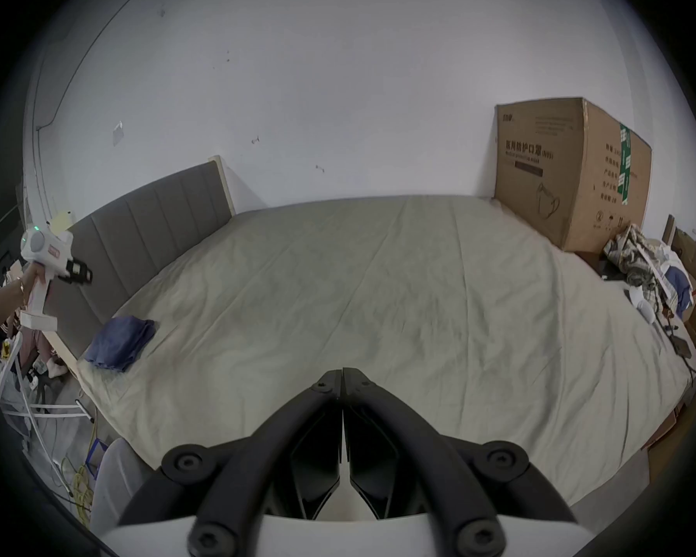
The depth gap between the point at (296,265) and the farther point at (371,134) is 33.7 cm.
The photo places the point at (338,174) at a depth of 104.9 cm.
Between the point at (296,265) and the point at (528,223), the distance is 86.8 cm.
The point at (364,284) and the point at (338,174) are 80.2 cm apart.
For the point at (468,347) versus the point at (364,284), the deeper object is the point at (364,284).
In the comparison between the point at (334,294) and the point at (528,223), the closer to the camera is the point at (334,294).
Measured in 3D, the distance from the point at (334,294) to the point at (371,134) is 86.3 cm.
